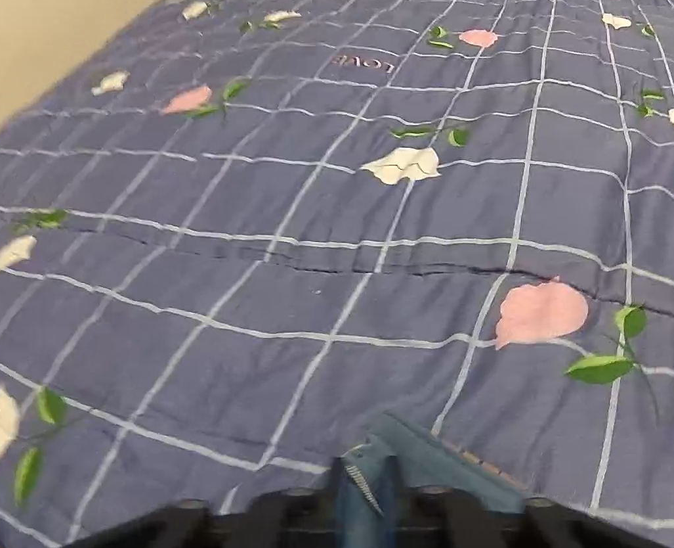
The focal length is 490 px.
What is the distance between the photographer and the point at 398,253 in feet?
0.853

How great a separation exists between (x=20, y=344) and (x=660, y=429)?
0.346 meters

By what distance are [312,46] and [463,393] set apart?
43.3cm

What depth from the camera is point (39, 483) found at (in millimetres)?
194

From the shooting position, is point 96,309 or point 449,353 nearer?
point 449,353

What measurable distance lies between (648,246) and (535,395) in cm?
12.8

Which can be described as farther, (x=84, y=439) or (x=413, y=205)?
(x=413, y=205)

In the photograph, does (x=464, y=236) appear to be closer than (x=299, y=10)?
Yes

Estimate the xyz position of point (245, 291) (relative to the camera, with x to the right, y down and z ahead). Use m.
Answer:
(-0.050, 0.009, 0.264)

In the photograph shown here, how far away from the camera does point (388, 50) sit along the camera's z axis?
471mm

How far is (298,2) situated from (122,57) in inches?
10.25

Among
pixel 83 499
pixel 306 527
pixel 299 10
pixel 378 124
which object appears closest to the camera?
pixel 306 527

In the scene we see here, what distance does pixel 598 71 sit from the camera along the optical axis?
0.385 m

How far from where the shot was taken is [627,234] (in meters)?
0.240

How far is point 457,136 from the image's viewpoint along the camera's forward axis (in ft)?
1.085

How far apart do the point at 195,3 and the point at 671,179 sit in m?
0.773

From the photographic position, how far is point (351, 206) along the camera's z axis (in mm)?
298

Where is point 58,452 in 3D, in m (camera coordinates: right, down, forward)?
(-0.142, 0.083, 0.205)

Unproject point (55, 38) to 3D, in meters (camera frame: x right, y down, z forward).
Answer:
(-0.919, -0.814, 1.274)

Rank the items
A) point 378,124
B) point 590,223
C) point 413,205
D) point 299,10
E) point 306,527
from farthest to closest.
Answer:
1. point 299,10
2. point 378,124
3. point 413,205
4. point 590,223
5. point 306,527

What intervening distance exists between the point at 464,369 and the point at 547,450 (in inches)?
1.96

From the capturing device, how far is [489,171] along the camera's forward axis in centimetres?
28.9

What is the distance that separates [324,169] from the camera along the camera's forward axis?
1.082 ft
